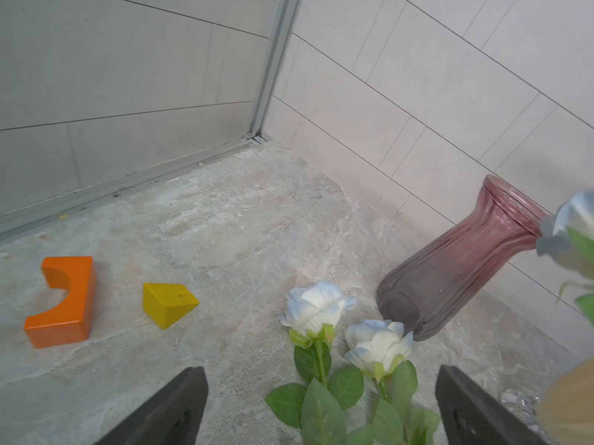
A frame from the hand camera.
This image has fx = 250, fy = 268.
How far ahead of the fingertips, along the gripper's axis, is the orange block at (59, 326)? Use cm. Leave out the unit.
6.9
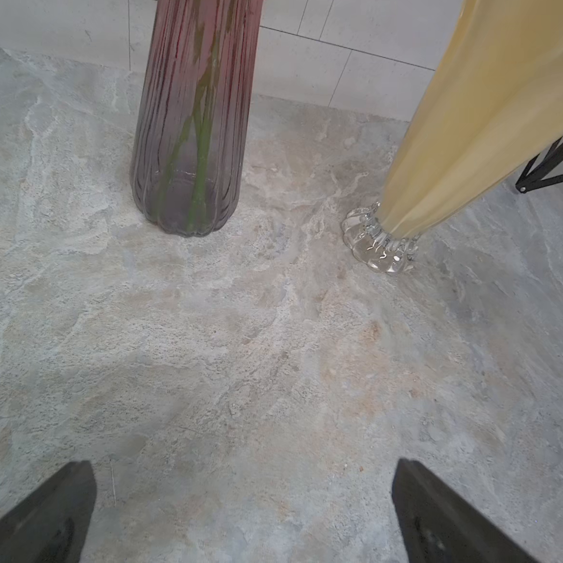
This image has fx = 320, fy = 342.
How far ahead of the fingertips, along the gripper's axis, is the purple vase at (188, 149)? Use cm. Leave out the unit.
20.4
